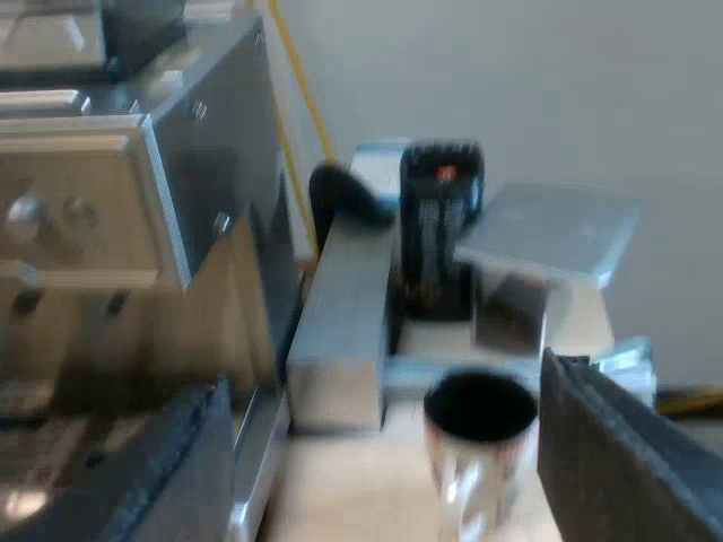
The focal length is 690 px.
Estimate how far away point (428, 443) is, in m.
0.492
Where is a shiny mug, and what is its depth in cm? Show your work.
Location: (480, 452)
Opposite edges: (428, 454), (521, 454)
Size in the image = 521 - 428 = 93 px
Physical size ≈ 6.5 cm
Depth = focal length × physical size / size in the image = 690 × 6.5 / 93 = 48.2 cm
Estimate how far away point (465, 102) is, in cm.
118.8
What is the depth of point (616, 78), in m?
1.140
